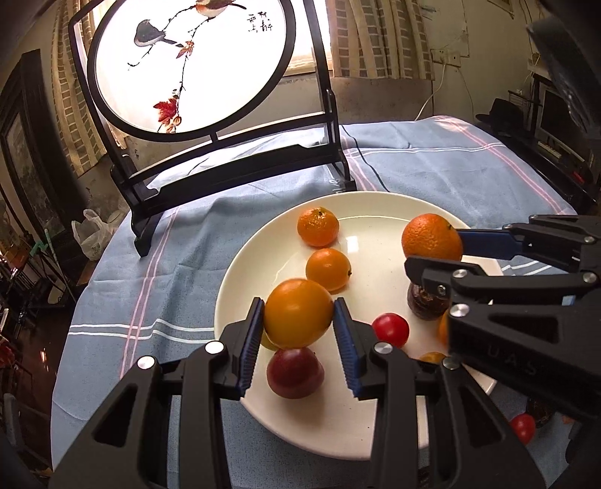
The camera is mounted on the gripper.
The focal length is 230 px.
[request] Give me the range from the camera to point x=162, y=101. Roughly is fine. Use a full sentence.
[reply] The z-distance from the camera to point x=162, y=101 is 23cm.
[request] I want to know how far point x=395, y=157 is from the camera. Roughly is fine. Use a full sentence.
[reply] The distance between the lens and point x=395, y=157 is 37cm.
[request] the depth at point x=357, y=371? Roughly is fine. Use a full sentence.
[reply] Point x=357, y=371 lies at roughly 7cm from the camera.
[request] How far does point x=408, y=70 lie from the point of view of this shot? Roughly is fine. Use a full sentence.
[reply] From the lens, point x=408, y=70 is about 61cm away.
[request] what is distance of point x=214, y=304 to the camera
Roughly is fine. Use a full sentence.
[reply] Point x=214, y=304 appears at a camera distance of 23cm.
